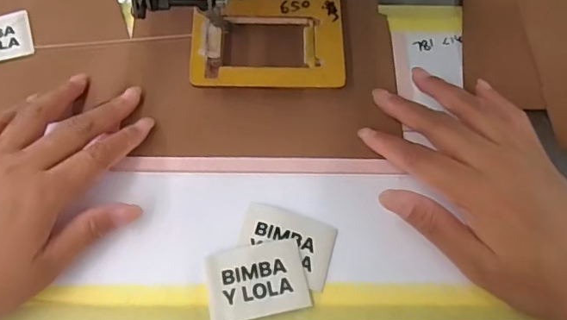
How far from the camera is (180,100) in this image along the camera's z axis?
1.096ft

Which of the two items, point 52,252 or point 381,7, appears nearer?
point 52,252

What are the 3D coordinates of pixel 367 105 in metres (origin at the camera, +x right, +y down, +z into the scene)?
(0.058, -0.038, 0.337)

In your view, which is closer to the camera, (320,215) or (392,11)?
(320,215)

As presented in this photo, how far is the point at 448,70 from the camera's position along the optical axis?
0.360 m

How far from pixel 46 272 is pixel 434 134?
0.242m

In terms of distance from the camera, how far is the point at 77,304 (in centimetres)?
27.8

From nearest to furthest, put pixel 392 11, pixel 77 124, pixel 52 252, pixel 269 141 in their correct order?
1. pixel 52 252
2. pixel 77 124
3. pixel 269 141
4. pixel 392 11

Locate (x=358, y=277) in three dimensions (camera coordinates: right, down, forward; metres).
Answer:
(0.045, 0.071, 0.297)

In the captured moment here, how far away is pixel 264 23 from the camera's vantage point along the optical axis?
349 mm

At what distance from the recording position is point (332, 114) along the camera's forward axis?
0.336 m

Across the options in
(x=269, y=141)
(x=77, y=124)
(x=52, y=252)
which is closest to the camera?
(x=52, y=252)

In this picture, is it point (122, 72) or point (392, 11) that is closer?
point (122, 72)

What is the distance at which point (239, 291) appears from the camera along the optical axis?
28.2 centimetres

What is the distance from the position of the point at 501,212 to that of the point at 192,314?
0.181 m

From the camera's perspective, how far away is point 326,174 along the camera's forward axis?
0.321 meters

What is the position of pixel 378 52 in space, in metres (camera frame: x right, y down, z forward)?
(0.071, -0.081, 0.364)

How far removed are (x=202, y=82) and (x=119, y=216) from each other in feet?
0.339

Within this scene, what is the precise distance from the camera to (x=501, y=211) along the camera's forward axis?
267 mm

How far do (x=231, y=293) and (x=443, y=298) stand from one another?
0.124 m

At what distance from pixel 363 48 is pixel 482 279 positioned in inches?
7.18

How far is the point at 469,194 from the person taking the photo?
0.276 m

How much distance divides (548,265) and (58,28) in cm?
35.6
